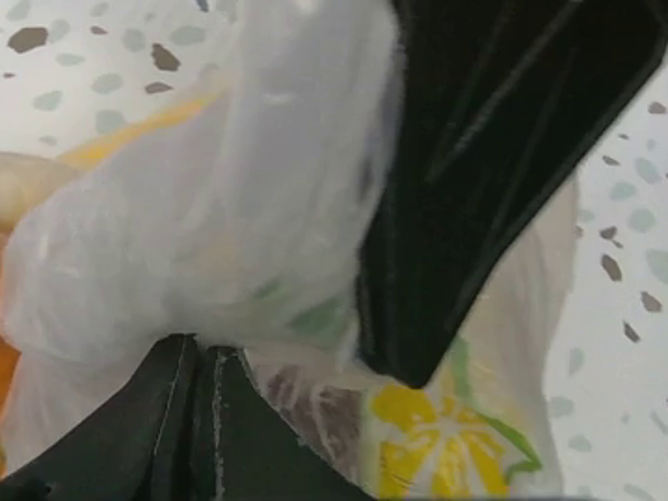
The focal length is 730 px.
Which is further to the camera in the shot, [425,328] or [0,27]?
[0,27]

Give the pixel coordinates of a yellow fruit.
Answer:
(440, 433)

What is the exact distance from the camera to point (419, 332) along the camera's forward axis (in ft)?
0.43

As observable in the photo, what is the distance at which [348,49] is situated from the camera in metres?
0.10

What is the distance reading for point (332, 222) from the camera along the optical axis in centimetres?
12.0

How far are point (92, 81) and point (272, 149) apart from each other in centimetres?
27.3

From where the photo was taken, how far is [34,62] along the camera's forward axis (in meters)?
0.35

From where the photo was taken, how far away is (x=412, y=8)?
107 millimetres

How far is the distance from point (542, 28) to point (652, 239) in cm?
27.8

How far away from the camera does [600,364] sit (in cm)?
33.8

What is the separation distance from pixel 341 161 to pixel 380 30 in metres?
0.02

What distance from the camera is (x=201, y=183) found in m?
0.12

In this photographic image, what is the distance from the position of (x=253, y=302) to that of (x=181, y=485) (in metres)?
0.04

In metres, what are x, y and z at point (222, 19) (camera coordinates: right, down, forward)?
(-0.061, -0.125, 0.384)

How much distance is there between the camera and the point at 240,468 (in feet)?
0.26

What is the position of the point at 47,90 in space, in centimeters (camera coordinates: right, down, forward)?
(-14.1, -7.9, 34.1)

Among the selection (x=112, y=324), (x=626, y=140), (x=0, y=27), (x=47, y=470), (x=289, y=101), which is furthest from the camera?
(x=626, y=140)

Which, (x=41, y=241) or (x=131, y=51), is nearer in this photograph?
(x=41, y=241)
